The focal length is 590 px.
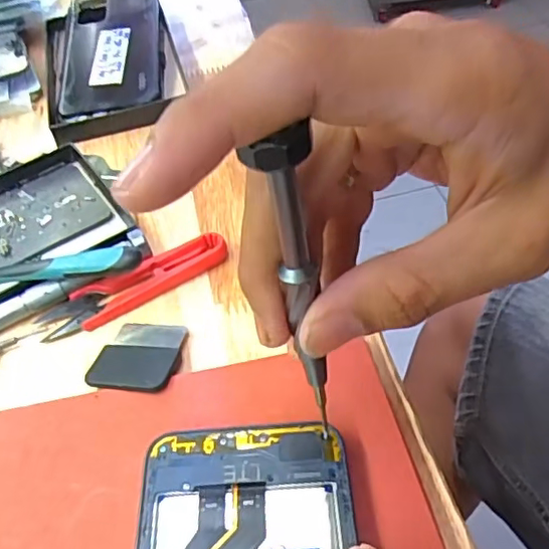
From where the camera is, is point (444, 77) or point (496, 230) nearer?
point (444, 77)

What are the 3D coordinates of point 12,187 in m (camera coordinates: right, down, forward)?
(-0.160, -0.053, 0.360)

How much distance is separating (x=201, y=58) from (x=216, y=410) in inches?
12.07

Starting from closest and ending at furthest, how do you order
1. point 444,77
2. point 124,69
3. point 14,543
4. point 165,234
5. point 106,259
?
point 444,77 < point 14,543 < point 106,259 < point 165,234 < point 124,69

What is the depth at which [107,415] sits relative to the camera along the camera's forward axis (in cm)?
24.7

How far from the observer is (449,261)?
0.16 metres

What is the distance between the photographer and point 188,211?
0.35m

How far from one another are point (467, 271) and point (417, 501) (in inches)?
3.93

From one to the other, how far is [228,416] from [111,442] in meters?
0.05

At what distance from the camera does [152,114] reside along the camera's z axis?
0.39 m

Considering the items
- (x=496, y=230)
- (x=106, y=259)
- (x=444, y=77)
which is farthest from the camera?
(x=106, y=259)

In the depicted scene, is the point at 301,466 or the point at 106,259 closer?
the point at 301,466

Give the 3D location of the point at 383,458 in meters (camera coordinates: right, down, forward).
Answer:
(0.042, 0.070, 0.226)

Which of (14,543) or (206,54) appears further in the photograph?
(206,54)

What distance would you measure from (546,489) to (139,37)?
0.44m

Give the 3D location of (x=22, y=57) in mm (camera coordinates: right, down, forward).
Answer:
(-182, -157, 430)

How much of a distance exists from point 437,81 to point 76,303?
0.728ft

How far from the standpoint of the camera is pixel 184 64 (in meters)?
0.45

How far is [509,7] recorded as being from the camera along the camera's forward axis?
1.79 metres

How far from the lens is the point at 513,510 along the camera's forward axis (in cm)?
45.3

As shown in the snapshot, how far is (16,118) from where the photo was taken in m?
0.42

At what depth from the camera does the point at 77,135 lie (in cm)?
39.2

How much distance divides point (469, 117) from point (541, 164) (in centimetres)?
2.8
